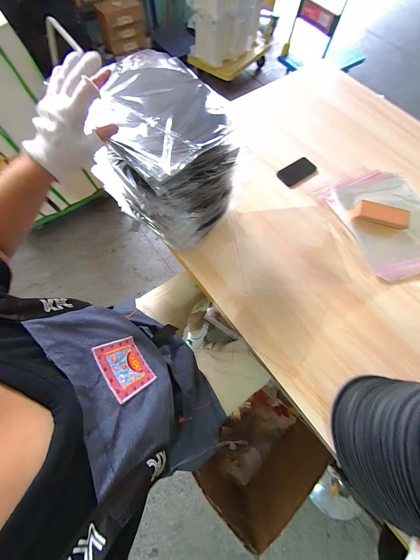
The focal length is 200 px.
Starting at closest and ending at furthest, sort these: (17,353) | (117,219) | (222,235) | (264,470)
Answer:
(17,353) < (222,235) < (264,470) < (117,219)

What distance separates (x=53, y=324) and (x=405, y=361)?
78.9 centimetres

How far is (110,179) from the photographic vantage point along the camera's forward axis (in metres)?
0.52

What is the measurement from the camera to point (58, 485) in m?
0.15

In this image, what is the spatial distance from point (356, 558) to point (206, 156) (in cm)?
183.0

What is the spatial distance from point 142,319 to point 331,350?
510 mm

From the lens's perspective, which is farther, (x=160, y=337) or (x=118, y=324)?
(x=160, y=337)

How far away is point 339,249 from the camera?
62.4 cm

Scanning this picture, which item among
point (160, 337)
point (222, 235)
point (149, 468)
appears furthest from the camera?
point (222, 235)

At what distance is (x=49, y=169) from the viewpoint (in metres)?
0.29

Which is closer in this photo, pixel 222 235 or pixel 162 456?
pixel 162 456

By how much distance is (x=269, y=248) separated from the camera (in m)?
0.62

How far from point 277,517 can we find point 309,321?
0.74 metres

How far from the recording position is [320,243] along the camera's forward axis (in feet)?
2.06

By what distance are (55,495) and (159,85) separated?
1.985 ft

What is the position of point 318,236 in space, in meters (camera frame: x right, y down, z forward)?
(0.354, -0.143, 0.635)

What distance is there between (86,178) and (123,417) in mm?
1553

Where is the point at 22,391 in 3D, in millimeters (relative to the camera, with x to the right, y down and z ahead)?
(-168, 100, 175)

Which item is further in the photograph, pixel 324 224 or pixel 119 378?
pixel 324 224

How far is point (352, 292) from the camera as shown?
0.57 m

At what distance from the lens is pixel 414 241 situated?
61.8 centimetres

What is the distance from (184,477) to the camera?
3.416 ft

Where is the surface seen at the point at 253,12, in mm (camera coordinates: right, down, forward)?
(370, -2255, 1642)
